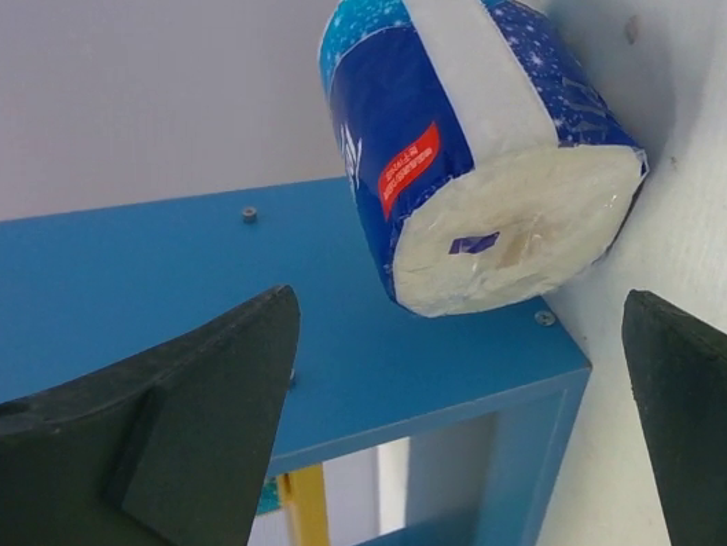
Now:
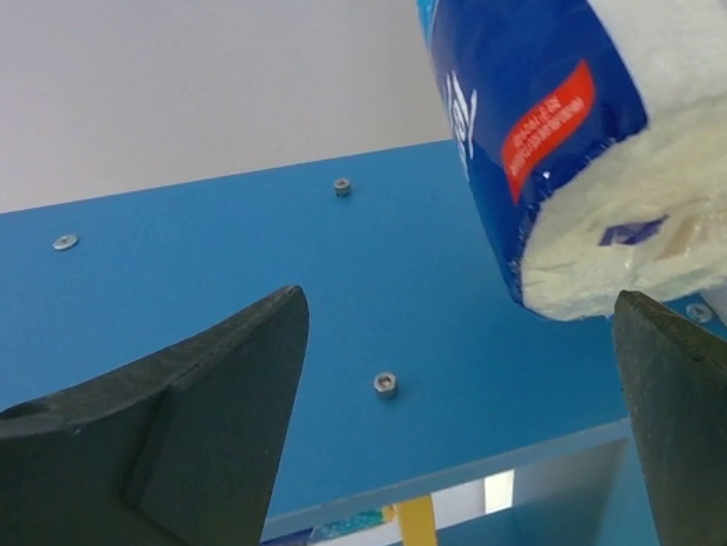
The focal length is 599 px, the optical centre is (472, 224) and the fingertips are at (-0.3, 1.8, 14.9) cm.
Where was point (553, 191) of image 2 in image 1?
[412, 211]
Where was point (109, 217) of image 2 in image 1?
[23, 238]
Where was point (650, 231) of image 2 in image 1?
[487, 243]
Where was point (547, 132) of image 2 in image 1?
[408, 170]
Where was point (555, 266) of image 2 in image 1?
[418, 268]
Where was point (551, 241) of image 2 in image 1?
[413, 249]
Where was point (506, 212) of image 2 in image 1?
[381, 227]
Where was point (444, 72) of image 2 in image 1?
[339, 122]
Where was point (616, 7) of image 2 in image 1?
[458, 85]
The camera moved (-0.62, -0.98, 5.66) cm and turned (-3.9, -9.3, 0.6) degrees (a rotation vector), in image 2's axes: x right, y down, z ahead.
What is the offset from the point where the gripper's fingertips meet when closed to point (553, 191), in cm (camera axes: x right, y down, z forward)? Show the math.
In image 1: (412, 211)
Lens distortion: small
Corrected for the turn = (412, 211) rotated by (3.9, 9.3, -0.6) degrees = (509, 170)
Parallax in x = 509 - 553 = -44 px
Pixels from centre = 509 - 472 = 37 px
Depth = (focal length × move right - pixels from centre × move ahead) / parallax = (599 × (-0.62) - 37 × 5.66) / (-44) = (-371.38 - 209.42) / (-44) = -580.8 / (-44) = 13.2 cm
Right of the camera = (x - centre x) × depth / focal length = (553 - 472) × 13.2 / 599 = 1.8 cm
Down from the camera = (y - centre y) × depth / focal length = (191 - 224) × 13.2 / 599 = -0.7 cm
From the fingertips = (right, down, depth) - fingertips = (1.8, -0.7, 13.2) - (-0.3, 1.8, 14.9) = (2.1, -2.5, -1.7) cm
Between the fingers? no
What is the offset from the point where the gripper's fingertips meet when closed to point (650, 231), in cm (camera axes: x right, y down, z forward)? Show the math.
In image 1: (487, 243)
Lens distortion: small
Corrected for the turn = (487, 243) rotated by (3.9, 9.3, -0.6) degrees = (586, 201)
Parallax in x = 586 - 650 = -64 px
Pixels from centre = 586 - 472 = 114 px
Depth = (focal length × move right - pixels from centre × move ahead) / parallax = (599 × (-0.62) - 114 × 5.66) / (-64) = (-371.38 - 645.24) / (-64) = -1016.62 / (-64) = 15.9 cm
Right of the camera = (x - centre x) × depth / focal length = (650 - 472) × 15.9 / 599 = 4.7 cm
Down from the camera = (y - centre y) × depth / focal length = (231 - 224) × 15.9 / 599 = 0.2 cm
From the fingertips = (right, down, depth) - fingertips = (4.7, 0.2, 15.9) - (-0.3, 1.8, 14.9) = (5.0, -1.6, 1.0) cm
Between the fingers? no
